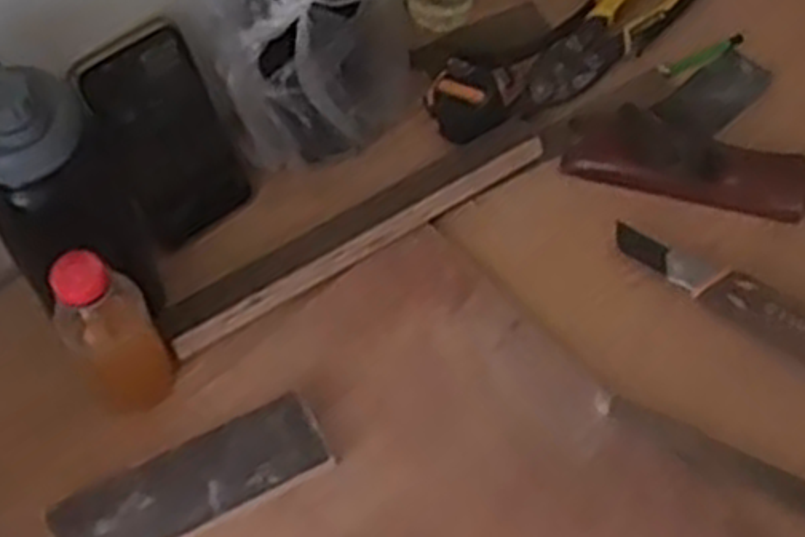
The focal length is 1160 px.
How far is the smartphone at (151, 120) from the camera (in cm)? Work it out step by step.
Edge pixels: (118, 39), (213, 226)
Real size across the line of sight: about 14.9 cm
Apparent size = sqrt((213 - 118)^2 + (226 - 39)^2) = 210 px
Distance = focal length * real size / apparent size = 1160 * 14.9 / 210 = 82.3 cm
